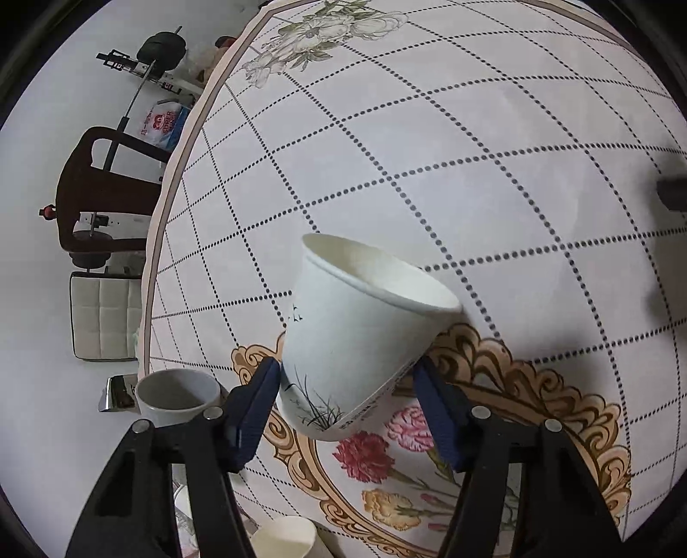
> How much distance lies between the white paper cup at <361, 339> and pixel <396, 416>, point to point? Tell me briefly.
Best guess: 9.7 centimetres.
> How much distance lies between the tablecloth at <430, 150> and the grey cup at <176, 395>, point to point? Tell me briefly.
Best guess: 32.7 centimetres.
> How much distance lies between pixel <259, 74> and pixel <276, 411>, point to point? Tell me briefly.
Best guess: 35.8 centimetres.
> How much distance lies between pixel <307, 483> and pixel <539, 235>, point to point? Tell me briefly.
Best guess: 26.8 centimetres.
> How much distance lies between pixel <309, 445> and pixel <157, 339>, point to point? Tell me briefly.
Best guess: 27.8 centimetres.
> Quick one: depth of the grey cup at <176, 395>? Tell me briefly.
About 23.1 centimetres from the camera.
